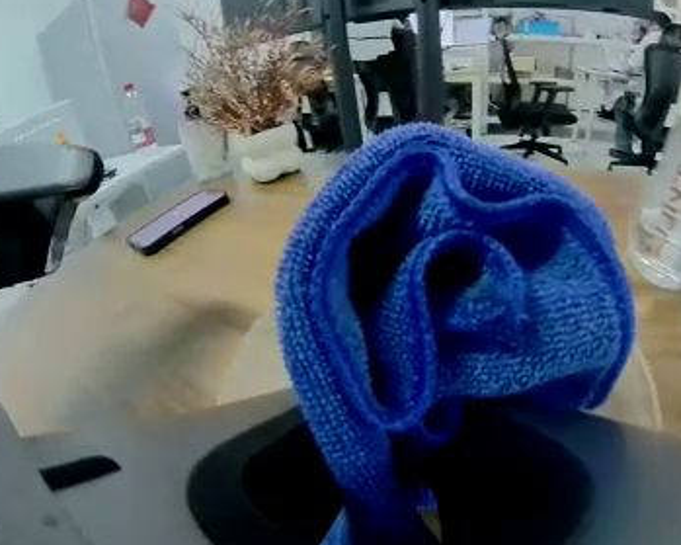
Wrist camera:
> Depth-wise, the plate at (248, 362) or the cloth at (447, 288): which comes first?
The cloth
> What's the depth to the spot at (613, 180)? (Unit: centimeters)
27.7 centimeters
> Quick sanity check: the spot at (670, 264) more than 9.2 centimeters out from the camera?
Yes
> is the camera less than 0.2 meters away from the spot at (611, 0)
No
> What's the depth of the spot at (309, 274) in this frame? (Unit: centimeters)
6.5 centimeters
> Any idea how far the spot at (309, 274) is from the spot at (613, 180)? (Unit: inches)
17.4 inches
